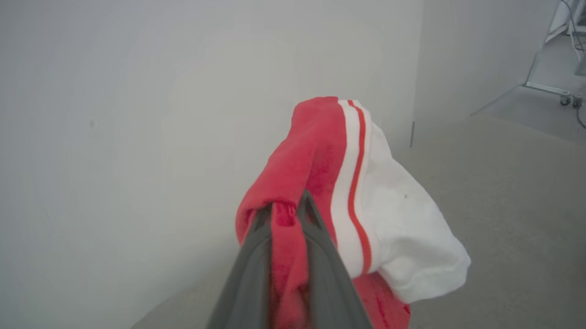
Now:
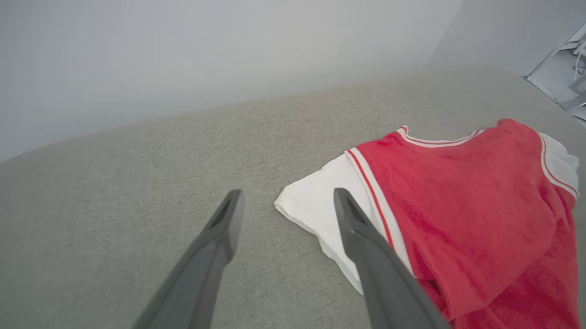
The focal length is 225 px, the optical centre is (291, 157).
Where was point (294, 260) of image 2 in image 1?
out of view
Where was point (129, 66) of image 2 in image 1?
[196, 226]
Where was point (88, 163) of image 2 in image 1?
[182, 311]
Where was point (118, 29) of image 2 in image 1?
[187, 209]
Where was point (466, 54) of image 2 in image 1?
[463, 108]
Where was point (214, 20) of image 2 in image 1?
[243, 181]
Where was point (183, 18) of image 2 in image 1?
[224, 188]
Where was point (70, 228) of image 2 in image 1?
out of view
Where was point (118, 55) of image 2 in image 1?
[188, 222]
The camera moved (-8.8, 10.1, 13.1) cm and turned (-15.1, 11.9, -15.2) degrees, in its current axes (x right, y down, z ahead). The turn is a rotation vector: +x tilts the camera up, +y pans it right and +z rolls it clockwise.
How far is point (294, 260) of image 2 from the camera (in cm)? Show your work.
In image 1: out of view, so can't triangulate
Depth by eye ≈ 22.4 cm
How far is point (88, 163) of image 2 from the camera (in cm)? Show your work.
In image 1: (182, 311)
Lens distortion: too large to triangulate
Depth by eye ≈ 28.2 cm
